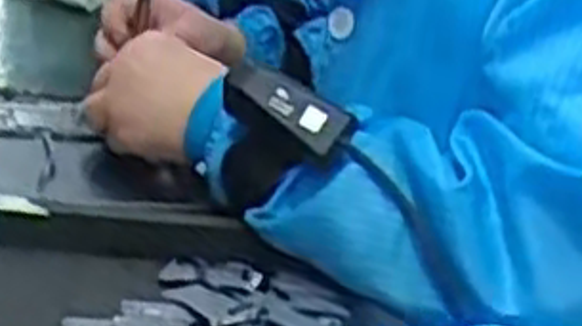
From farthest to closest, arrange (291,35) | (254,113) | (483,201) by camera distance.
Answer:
(291,35) > (254,113) > (483,201)

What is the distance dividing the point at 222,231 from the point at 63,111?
0.633 ft

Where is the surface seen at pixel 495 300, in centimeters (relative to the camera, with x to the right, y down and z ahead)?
(9.8, 6.6, 58.6)

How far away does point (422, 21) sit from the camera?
760mm

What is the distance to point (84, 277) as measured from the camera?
61.4 cm

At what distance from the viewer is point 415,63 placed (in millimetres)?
679

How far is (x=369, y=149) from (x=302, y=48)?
301 mm

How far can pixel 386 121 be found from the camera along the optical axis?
63.7 centimetres

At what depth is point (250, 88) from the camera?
62.0 centimetres

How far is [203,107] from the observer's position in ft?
2.203

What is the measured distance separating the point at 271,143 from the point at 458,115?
9.7cm

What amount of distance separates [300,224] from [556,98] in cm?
14.7

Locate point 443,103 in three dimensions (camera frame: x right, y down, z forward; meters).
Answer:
(0.078, -0.030, 0.624)

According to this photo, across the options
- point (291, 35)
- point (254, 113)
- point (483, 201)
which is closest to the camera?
point (483, 201)

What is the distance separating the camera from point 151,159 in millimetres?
727

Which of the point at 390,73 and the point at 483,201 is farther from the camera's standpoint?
the point at 390,73

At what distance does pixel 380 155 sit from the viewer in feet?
2.007

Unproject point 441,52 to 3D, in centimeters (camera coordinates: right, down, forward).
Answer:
(9.2, -6.8, 74.8)

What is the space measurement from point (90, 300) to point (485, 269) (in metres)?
0.192

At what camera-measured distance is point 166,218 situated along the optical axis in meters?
0.658

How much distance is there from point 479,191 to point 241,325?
129 mm

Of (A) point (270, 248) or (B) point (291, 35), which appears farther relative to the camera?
(B) point (291, 35)

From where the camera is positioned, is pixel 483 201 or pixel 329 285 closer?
pixel 483 201
